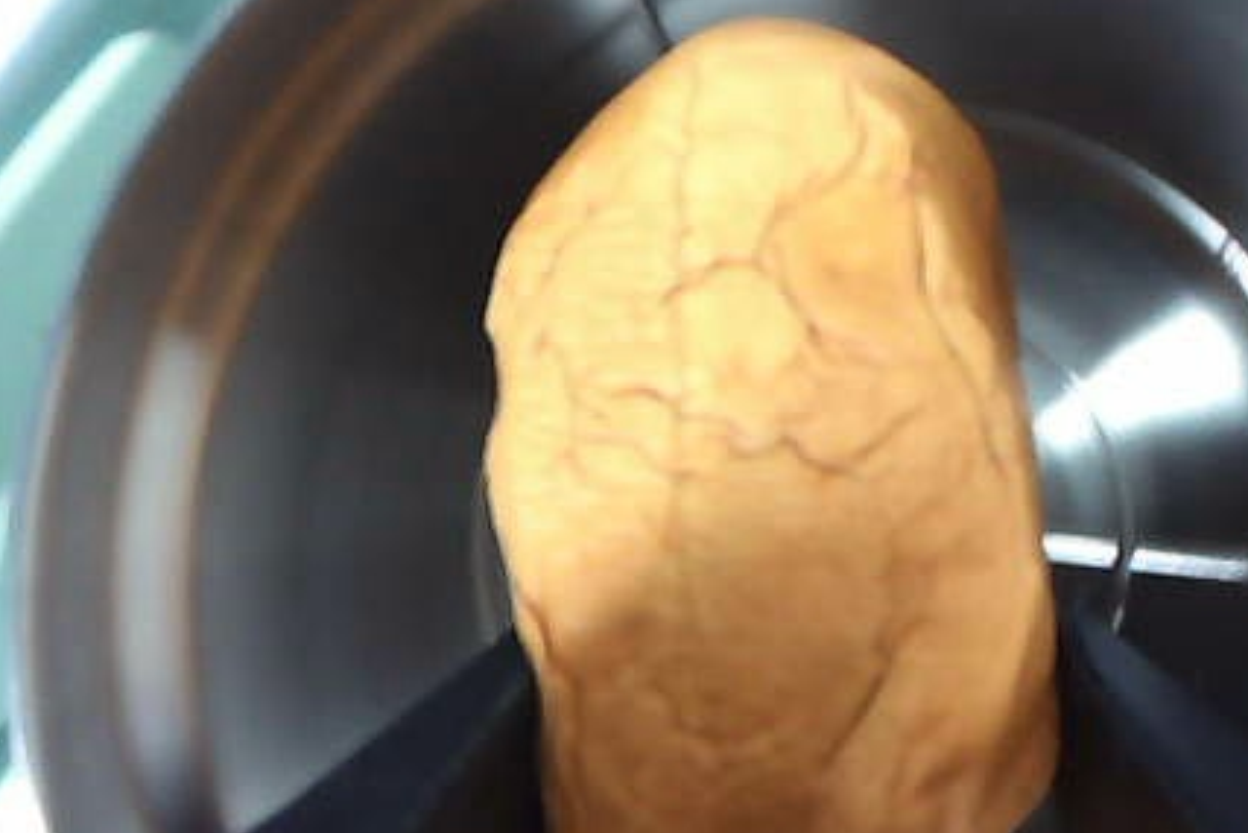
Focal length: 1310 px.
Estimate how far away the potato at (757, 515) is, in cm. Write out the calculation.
Physical span ≈ 4.2 cm
Edge pixels: (503, 551), (1036, 477)
Span in the image = √((1036 − 503)² + (551 − 477)²) = 538 px
Distance from the camera = focal length × physical span ÷ span in the image = 1310 × 4.2 ÷ 538 = 10.2 cm
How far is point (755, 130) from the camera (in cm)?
10.6
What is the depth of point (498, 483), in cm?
10.2
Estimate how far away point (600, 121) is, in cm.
11.2
